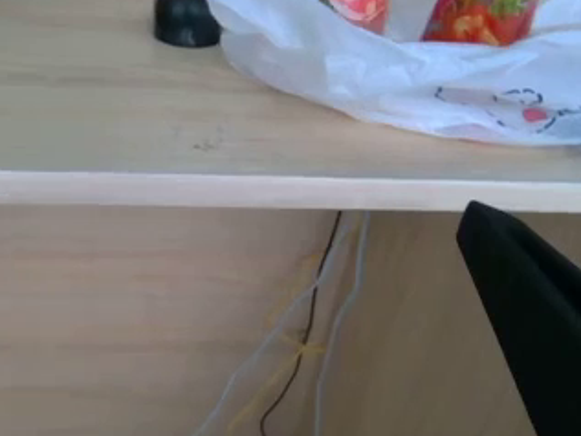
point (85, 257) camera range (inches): 33.5
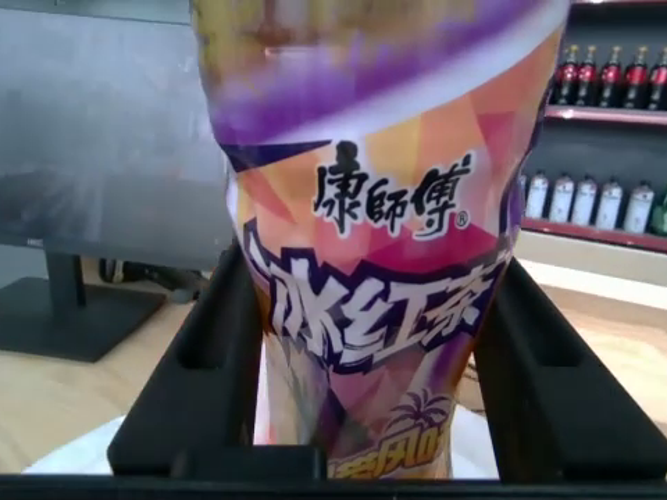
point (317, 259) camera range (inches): 3.0
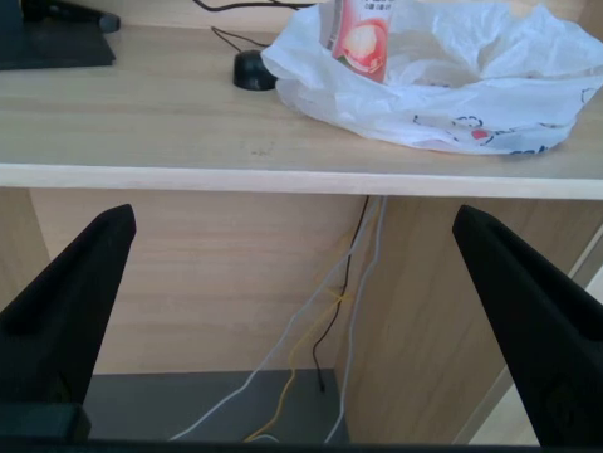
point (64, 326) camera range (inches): 3.2
